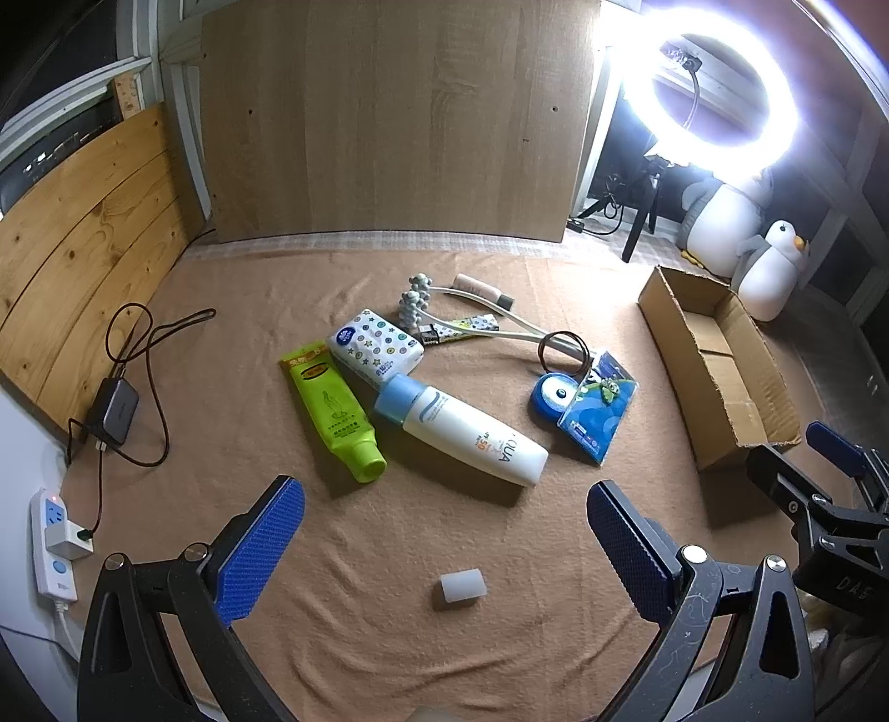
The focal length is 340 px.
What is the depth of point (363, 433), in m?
0.266
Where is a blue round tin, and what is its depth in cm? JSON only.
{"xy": [555, 396], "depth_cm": 30.4}
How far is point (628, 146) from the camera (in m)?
0.417
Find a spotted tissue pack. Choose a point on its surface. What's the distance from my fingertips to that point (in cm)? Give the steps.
Where the fingertips would meet: pixel (445, 468), depth ≈ 13.1 cm
Spotted tissue pack: pixel (375, 346), depth ≈ 30.2 cm
Ahead = object depth - fingertip depth = 30.2 - 13.1 = 17.1 cm
Right of the fingertips ≈ -6.3 cm
Down from the fingertips ≈ -6.4 cm
Total distance = sqrt(ahead^2 + right^2 + down^2) = sqrt(17.1^2 + (-6.3)^2 + (-6.4)^2) = 19.3 cm
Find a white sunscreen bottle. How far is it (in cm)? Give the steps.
Location: (460, 428)
Edge pixels: (379, 389), (541, 472)
Apparent size = sqrt((541 - 379)^2 + (472 - 389)^2) = 182 px
True size ≈ 14.6 cm
Distance from the camera = focal length * true size / apparent size = 340 * 14.6 / 182 = 27.3 cm
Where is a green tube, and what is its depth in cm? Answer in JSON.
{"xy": [333, 410], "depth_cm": 28.2}
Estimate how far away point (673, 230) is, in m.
0.575
